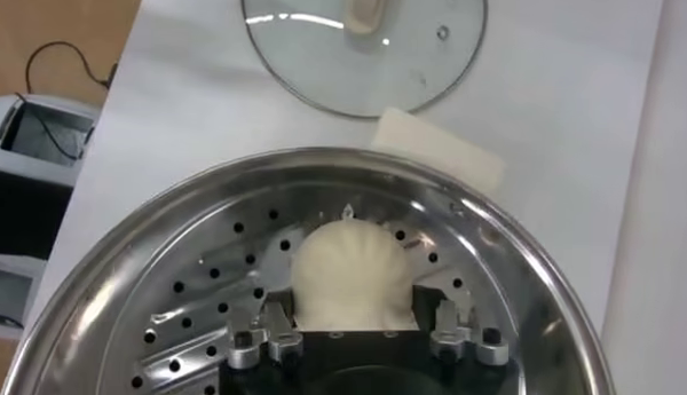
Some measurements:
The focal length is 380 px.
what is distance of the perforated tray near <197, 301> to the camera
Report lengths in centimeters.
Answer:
About 24.1cm from the camera.
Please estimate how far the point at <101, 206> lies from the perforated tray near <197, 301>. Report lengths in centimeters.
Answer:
roughly 22.3cm
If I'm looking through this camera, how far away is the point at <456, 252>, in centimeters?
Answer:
The camera is 24.4cm from the point at <456, 252>.
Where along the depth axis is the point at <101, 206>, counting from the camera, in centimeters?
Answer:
Close to 38.7cm.
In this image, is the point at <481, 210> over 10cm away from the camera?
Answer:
Yes.
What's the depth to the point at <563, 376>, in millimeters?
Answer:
200mm from the camera.
